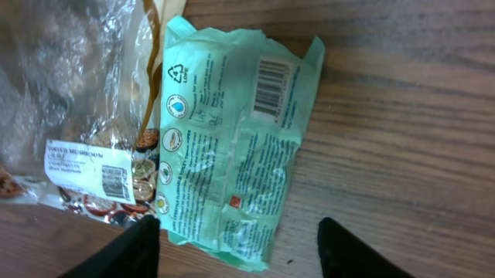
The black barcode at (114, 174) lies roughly 0.093 m from the fingertips.
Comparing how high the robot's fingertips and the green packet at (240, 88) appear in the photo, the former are lower.
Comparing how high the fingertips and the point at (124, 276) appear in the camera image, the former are higher.
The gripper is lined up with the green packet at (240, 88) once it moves 0.003 m to the left and 0.044 m up.
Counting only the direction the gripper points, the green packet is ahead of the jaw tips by 0.044 m.
